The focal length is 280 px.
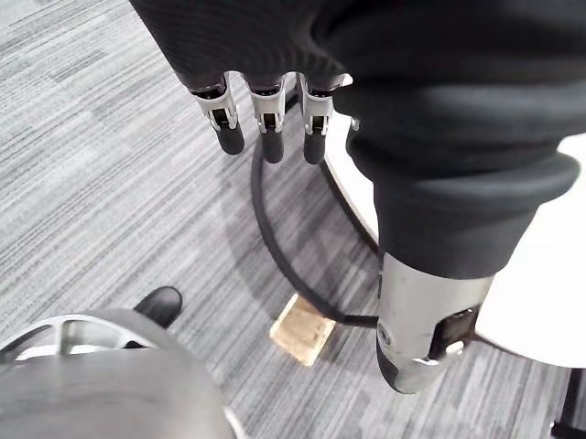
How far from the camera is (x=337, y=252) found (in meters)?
0.632

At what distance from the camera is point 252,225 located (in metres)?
0.598

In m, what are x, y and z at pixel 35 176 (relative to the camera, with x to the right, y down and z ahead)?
(-0.481, -0.093, 0.500)

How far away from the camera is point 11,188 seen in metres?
0.483

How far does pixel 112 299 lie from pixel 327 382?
44.0 cm

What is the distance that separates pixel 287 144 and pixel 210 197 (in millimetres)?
223

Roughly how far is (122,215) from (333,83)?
538 millimetres

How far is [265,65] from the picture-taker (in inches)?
3.19

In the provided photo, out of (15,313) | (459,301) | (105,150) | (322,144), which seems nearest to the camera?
(459,301)

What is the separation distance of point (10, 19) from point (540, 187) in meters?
0.922

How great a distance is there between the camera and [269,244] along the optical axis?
0.591 m

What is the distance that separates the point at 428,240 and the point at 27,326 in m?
0.619

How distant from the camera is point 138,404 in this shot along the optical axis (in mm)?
172

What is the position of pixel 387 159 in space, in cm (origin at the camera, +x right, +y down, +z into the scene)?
(2.1, -1.7, 6.8)

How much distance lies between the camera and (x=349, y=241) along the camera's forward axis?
64.8 cm

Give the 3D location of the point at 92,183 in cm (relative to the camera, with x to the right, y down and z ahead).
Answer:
(-39.5, -8.5, 52.5)

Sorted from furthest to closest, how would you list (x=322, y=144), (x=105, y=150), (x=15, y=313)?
(x=105, y=150), (x=15, y=313), (x=322, y=144)

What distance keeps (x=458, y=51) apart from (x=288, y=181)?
60.1cm

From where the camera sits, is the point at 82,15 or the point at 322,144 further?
the point at 82,15

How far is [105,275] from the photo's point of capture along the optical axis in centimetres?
49.4

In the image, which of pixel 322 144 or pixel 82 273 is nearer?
pixel 322 144

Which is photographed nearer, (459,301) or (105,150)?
(459,301)

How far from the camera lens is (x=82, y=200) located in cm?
51.4
